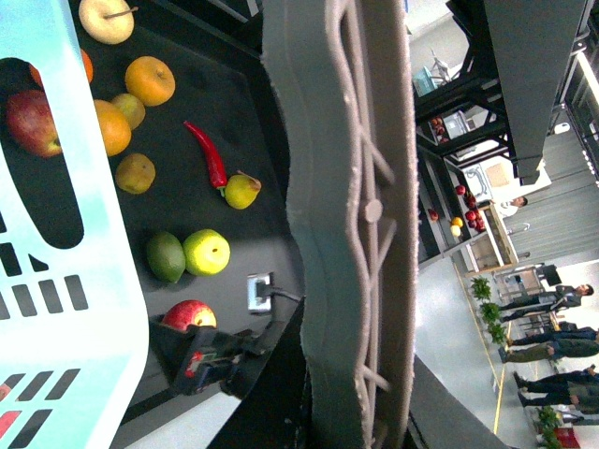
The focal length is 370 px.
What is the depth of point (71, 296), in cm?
23.0
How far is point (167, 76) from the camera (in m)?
0.623
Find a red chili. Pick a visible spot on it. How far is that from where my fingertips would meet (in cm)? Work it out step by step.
Where the fingertips would meet: pixel (331, 306), depth ~ 10.2 cm
Red chili: pixel (208, 154), depth ~ 72.7 cm
Forward = object depth - fingertip depth = 72.7 - 10.2 = 62.5 cm
Right of the fingertips ~ -18.5 cm
Down from the fingertips ~ -16.4 cm
Distance = sqrt(forward**2 + right**2 + down**2) = sqrt(62.5**2 + (-18.5)**2 + (-16.4)**2) = 67.2 cm
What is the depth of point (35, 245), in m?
0.243
